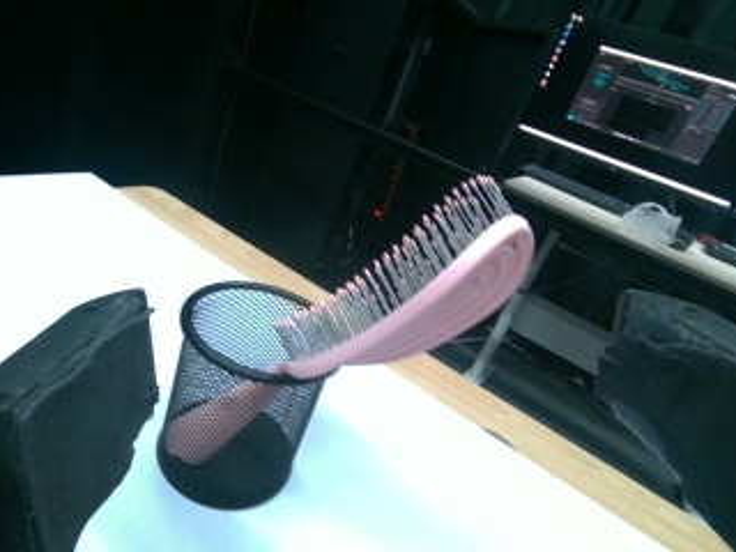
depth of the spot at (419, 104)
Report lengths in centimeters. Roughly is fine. In camera coordinates, the spot at (419, 104) has a depth of 193 cm.
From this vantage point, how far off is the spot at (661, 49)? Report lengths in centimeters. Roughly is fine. From where the picture was taken, the spot at (661, 49) is about 137 cm away.
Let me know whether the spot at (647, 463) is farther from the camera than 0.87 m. yes
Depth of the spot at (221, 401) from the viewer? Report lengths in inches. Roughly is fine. The spot at (221, 401) is at a depth of 9 in.
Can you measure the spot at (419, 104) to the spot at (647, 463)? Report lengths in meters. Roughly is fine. The spot at (419, 104) and the spot at (647, 463) sit about 1.51 m from each other.
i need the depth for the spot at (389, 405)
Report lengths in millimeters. Seen from the camera, the spot at (389, 405) lies at a depth of 407 mm.
